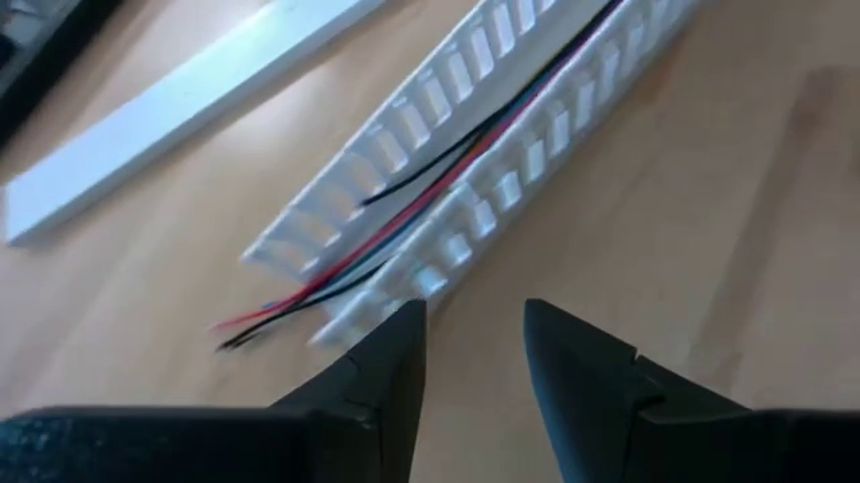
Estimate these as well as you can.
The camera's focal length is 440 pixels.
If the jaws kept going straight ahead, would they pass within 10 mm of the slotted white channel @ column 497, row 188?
No.
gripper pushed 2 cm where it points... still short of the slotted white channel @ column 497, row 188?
Yes.
